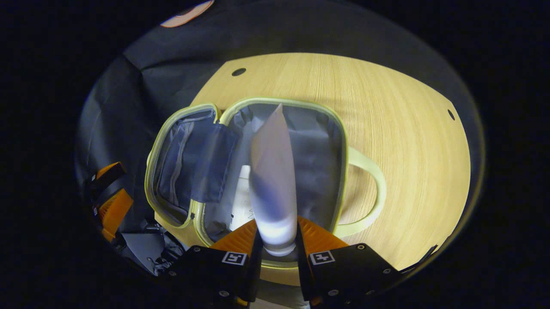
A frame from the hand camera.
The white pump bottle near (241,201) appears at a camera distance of 20.5 cm.
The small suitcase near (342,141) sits 18.0 cm from the camera.
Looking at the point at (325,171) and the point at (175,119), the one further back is the point at (175,119).
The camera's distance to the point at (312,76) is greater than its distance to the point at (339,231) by 15.4 cm.
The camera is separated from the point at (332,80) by 29.1 cm.
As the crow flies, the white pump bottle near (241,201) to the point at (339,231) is 15.7 cm.
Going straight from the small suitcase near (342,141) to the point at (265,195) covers 14.8 cm.
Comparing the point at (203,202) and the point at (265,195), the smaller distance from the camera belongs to the point at (265,195).
